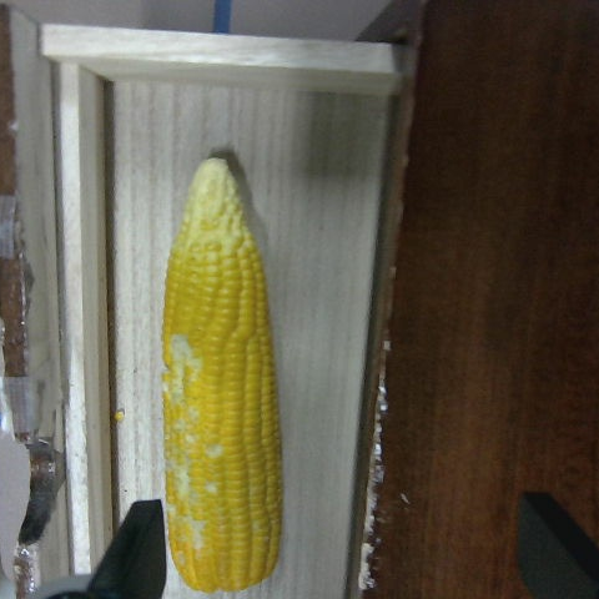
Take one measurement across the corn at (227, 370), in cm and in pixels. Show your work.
Actual size: about 4.6 cm
Endpoints: (162, 373), (274, 369)
Size in the image = sqrt((274 - 162)^2 + (373 - 369)^2) = 112 px
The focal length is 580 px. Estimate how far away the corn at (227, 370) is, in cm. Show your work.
Depth = focal length * actual size / size in the image = 580 * 4.6 / 112 = 23.8 cm
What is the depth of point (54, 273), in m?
0.221
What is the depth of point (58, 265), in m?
0.224
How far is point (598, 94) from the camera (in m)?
0.181
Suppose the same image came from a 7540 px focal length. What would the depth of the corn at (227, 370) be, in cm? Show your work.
Depth = focal length * actual size / size in the image = 7540 * 4.6 / 112 = 309.7 cm
